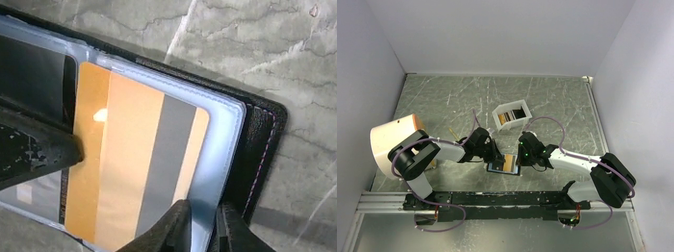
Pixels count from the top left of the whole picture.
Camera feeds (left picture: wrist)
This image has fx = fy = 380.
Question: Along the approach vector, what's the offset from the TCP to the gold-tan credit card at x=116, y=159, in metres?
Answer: 0.017 metres

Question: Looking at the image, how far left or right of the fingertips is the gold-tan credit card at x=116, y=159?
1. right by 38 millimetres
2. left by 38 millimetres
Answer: 2

